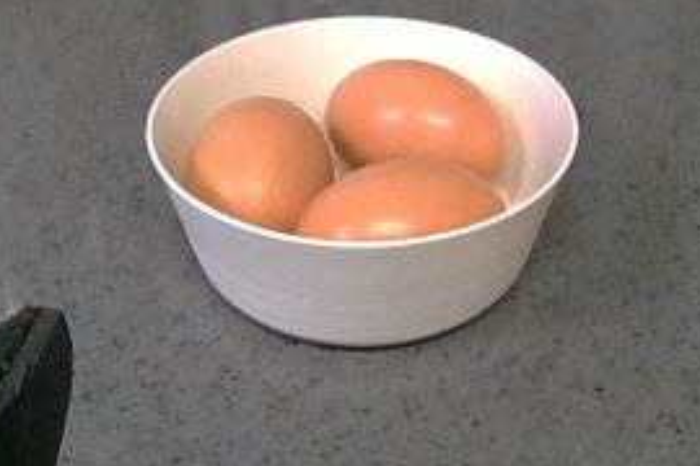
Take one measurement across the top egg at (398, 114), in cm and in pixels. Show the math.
Actual size: about 5.3 cm
Endpoints: (328, 109), (501, 122)
Size in pixels = sqrt((501 - 328)^2 + (122 - 109)^2) = 173 px
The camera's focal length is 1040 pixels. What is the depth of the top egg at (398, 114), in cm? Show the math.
Distance = focal length * actual size / size in pixels = 1040 * 5.3 / 173 = 31.9 cm
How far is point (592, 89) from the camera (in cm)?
39.7
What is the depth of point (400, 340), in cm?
26.6
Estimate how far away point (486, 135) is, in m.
0.304
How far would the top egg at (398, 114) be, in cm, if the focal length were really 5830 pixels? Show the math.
Distance = focal length * actual size / size in pixels = 5830 * 5.3 / 173 = 178.6 cm
